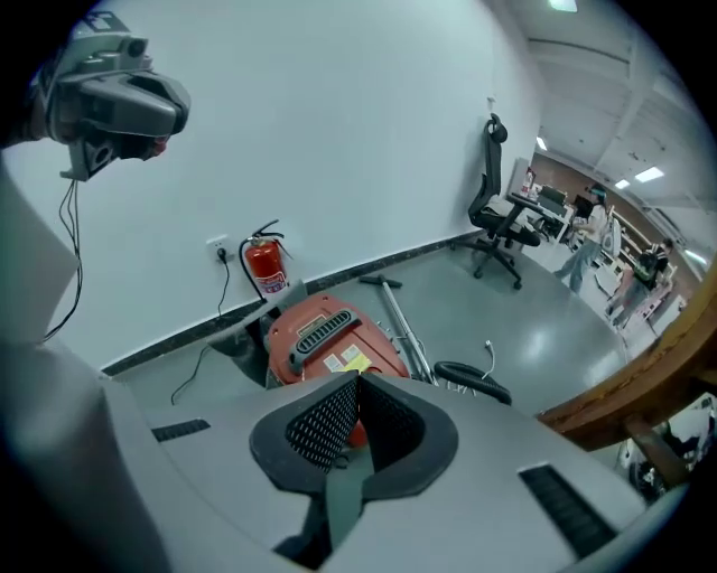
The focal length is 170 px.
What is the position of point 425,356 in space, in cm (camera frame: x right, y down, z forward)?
(30.2, 31.4, 70.8)

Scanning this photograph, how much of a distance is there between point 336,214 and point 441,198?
800 millimetres

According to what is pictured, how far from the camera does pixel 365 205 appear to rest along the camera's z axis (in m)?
0.793

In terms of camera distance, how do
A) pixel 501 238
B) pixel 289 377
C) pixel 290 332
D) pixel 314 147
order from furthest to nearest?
pixel 501 238 → pixel 314 147 → pixel 290 332 → pixel 289 377

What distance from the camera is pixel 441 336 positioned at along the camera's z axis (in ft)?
2.579

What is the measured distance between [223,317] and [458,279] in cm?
148.1

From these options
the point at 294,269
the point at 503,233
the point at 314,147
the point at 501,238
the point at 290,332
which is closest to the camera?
the point at 290,332

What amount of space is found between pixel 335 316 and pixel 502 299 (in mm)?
1280

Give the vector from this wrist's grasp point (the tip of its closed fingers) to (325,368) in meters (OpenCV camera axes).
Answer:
(-0.047, 0.079, 0.149)

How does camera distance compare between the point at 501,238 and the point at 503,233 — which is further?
the point at 501,238

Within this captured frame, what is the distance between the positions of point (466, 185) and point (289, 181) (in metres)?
1.296

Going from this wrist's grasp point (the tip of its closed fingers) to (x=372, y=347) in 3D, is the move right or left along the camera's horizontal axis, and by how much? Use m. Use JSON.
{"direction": "right", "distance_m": 0.031}

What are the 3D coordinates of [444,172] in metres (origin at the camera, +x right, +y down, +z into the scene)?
(0.552, -0.741, 0.902)

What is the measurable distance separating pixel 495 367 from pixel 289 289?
0.961 metres

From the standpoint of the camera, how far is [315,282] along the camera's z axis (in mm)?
916

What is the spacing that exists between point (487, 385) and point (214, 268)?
102.8cm

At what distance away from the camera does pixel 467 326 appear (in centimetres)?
83.1

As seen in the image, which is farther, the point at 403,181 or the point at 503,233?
the point at 503,233

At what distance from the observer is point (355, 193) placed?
726 millimetres

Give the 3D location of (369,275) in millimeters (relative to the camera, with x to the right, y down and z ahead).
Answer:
(68, -74, 1082)

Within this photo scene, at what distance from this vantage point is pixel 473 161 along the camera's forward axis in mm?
957

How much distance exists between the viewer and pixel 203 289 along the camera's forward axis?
592 mm

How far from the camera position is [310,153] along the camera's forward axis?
0.527m

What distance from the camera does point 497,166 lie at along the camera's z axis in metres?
0.918

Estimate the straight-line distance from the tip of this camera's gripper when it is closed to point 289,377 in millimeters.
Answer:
196

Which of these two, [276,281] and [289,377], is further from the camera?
[276,281]

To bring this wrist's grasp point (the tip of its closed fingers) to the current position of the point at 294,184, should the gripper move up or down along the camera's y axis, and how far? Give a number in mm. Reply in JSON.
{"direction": "up", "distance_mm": 451}
